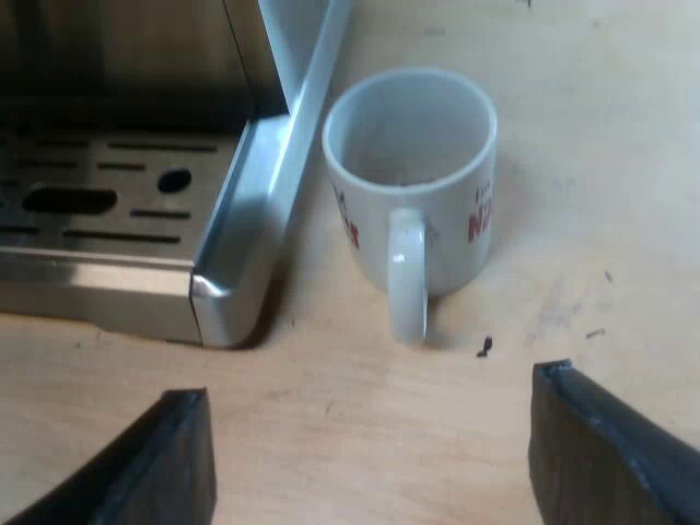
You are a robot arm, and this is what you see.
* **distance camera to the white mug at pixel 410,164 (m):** 0.375
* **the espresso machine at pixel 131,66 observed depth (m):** 0.379
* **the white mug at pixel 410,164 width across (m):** 0.078
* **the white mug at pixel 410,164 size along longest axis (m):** 0.135
